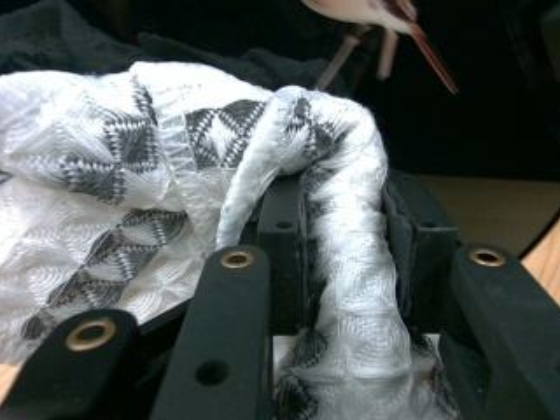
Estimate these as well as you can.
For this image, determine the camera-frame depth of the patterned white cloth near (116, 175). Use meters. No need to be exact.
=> Looks like 0.09 meters.
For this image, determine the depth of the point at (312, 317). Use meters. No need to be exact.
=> Looks like 0.08 meters.
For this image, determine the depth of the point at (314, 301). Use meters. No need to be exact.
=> Looks like 0.09 meters.
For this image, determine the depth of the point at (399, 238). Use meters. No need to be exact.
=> Looks like 0.08 meters.
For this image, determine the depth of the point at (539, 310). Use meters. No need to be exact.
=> Looks like 0.06 meters.
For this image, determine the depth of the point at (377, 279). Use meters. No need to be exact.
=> Looks like 0.08 meters.
